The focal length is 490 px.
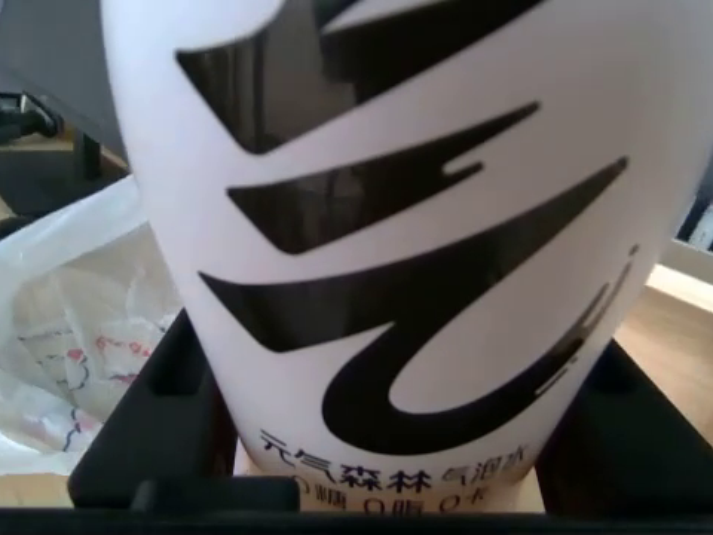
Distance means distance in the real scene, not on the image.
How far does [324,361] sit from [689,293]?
13.31 inches

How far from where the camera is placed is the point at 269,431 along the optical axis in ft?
0.247

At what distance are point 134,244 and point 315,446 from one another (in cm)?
37.7

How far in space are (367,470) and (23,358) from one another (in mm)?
325

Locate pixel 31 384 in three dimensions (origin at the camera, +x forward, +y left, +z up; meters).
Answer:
(0.294, 0.202, -0.073)

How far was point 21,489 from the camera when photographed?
23.1 cm

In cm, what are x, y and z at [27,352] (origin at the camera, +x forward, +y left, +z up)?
(31.5, 22.0, -5.7)

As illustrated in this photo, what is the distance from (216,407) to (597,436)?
0.061 m

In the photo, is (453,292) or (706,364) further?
(706,364)

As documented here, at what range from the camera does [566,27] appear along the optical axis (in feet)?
0.139

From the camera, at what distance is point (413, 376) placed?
2.43 inches

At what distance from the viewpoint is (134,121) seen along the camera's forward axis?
0.053 metres

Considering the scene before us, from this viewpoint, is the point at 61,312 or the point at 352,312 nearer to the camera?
the point at 352,312

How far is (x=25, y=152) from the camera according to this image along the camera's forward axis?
2.086 feet

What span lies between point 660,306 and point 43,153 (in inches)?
28.77

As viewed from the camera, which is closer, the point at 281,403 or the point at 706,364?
the point at 281,403

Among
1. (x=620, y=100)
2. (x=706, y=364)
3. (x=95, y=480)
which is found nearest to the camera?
(x=620, y=100)

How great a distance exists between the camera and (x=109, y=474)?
2.62 inches

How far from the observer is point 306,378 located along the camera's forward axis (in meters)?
0.064

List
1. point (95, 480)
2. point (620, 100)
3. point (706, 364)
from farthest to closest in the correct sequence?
point (706, 364)
point (95, 480)
point (620, 100)

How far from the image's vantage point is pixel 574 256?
54 millimetres

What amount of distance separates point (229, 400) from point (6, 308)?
344 mm

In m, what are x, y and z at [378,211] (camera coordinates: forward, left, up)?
(0.048, -0.002, 0.006)
